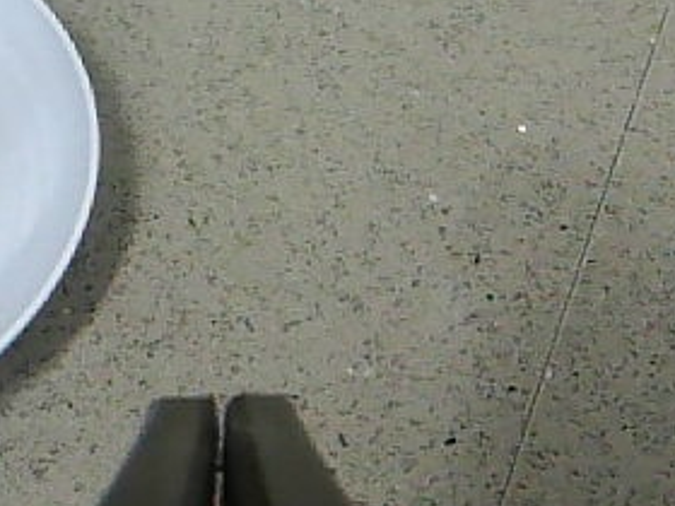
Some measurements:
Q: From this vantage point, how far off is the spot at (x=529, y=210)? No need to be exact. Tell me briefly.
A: About 416 millimeters from the camera.
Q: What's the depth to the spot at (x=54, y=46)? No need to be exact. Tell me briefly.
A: Its depth is about 374 millimeters.
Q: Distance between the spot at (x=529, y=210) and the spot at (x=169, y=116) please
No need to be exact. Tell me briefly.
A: I get 127 millimeters.
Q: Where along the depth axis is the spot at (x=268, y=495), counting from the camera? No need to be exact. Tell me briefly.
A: 95 millimeters from the camera.
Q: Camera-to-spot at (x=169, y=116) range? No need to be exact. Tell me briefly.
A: Depth: 404 millimeters.
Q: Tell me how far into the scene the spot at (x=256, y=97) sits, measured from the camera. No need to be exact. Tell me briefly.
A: Looks like 419 millimeters.
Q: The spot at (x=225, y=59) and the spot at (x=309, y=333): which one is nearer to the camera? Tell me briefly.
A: The spot at (x=309, y=333) is closer to the camera.
